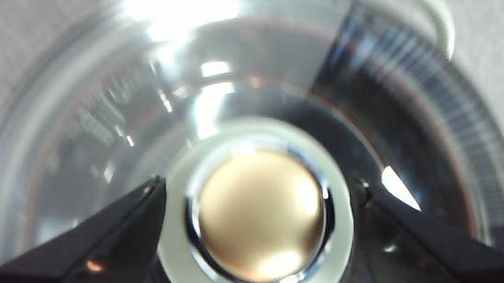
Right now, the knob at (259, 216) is 1.3 cm from the gripper tips.
